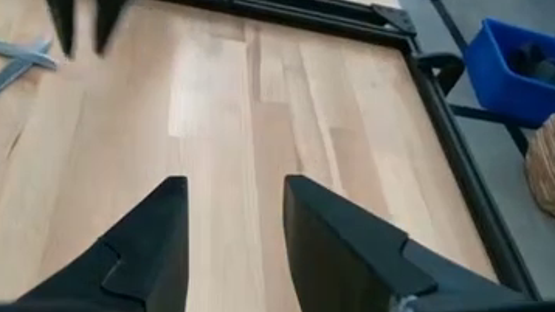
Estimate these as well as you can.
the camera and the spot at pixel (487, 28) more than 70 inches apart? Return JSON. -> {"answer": true}
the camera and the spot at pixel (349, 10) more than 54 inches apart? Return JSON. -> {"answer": false}
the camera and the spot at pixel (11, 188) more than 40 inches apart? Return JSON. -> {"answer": false}
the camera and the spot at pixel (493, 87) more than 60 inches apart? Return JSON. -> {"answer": true}
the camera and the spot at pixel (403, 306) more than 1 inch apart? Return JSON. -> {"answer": true}
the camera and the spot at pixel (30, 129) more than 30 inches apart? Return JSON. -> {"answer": false}
